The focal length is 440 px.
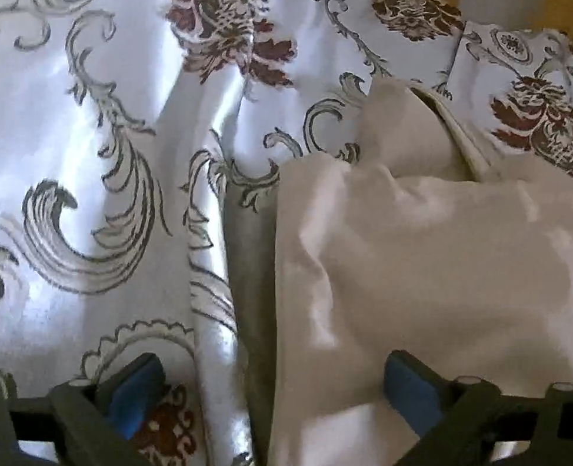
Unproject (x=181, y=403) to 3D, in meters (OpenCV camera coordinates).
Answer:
(-0.039, 0.063, 0.152)

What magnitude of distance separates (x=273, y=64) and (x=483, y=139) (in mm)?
171

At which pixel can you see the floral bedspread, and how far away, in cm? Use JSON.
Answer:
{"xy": [22, 129], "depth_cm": 17.7}

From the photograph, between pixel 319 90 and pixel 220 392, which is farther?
pixel 319 90

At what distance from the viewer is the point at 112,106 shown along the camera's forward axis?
0.221m

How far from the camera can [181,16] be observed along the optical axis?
27.1 centimetres

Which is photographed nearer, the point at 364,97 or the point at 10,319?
the point at 10,319

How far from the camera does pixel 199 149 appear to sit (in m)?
0.201

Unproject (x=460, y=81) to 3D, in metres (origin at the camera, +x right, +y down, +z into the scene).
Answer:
(0.172, -0.151, 0.391)

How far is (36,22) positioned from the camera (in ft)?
0.705

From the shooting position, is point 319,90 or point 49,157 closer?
point 49,157

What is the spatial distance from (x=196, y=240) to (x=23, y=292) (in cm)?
7.1

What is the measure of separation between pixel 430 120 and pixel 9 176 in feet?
0.845

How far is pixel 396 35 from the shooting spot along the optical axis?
43.1cm

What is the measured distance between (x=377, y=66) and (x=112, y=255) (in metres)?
0.316

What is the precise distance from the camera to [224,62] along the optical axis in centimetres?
25.1

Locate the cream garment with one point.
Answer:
(476, 270)

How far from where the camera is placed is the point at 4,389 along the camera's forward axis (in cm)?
11.9

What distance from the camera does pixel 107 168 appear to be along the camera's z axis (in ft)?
0.666
